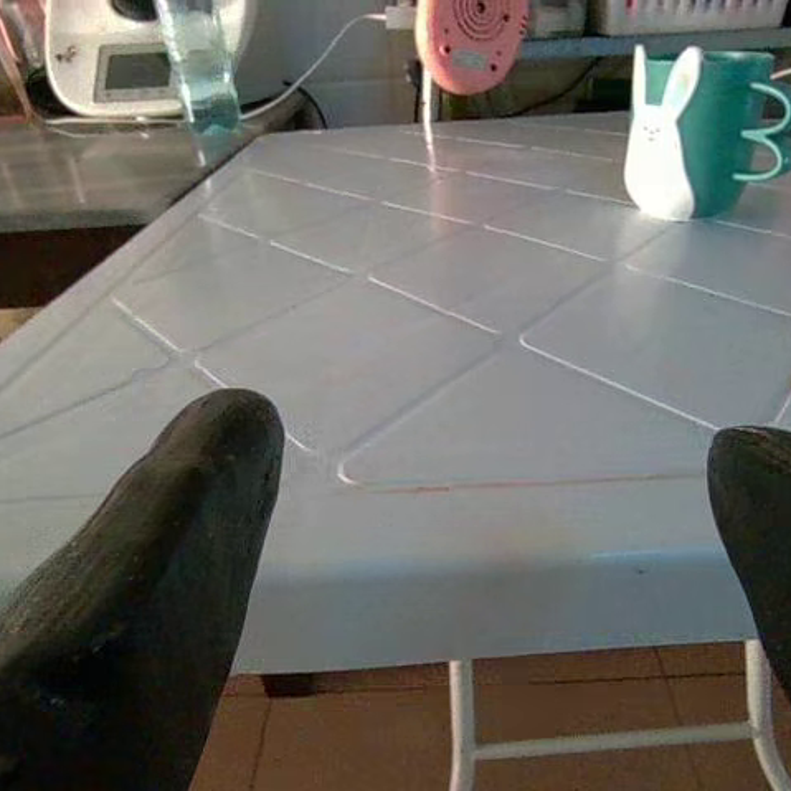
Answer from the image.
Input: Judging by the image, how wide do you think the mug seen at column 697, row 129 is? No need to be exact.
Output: 9 cm
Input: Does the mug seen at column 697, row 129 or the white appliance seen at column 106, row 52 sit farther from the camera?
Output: The white appliance
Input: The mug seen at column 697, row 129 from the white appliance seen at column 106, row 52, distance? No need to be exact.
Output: 84 cm
